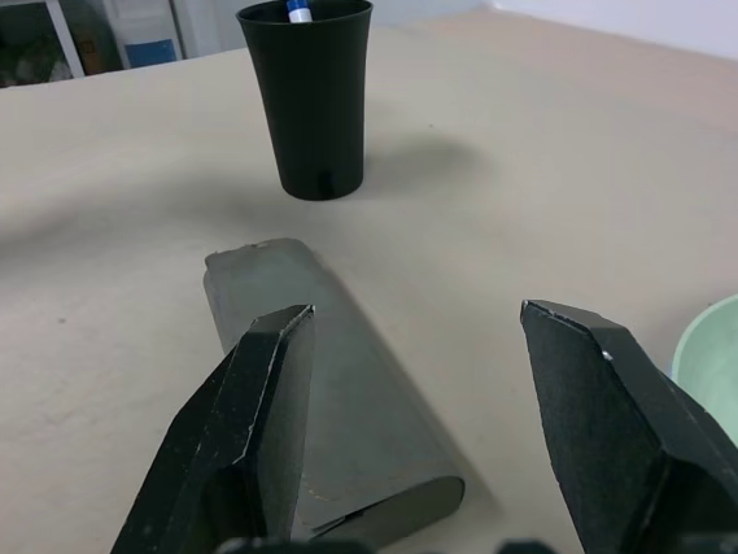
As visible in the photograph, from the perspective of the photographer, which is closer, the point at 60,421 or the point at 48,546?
the point at 48,546

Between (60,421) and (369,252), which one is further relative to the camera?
(369,252)

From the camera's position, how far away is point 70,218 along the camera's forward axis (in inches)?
12.77

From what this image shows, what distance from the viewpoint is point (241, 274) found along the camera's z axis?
0.226 m

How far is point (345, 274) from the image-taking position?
0.884 feet

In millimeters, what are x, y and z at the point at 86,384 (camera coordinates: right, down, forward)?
(-121, 46, 216)

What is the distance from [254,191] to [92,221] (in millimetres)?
104

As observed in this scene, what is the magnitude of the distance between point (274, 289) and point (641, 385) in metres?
0.169

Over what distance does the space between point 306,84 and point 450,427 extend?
0.196 m

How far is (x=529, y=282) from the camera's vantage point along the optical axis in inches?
10.28

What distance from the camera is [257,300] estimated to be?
213 mm

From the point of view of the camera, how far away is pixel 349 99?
0.295m

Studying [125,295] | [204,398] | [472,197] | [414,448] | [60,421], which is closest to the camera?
[204,398]

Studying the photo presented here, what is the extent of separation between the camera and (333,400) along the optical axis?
0.175 metres

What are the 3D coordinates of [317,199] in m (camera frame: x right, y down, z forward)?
(-0.034, -0.050, 0.329)

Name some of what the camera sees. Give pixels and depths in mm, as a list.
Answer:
- cup (308, 95): 284 mm

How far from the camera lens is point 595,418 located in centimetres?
7.3

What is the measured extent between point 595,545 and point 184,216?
302mm
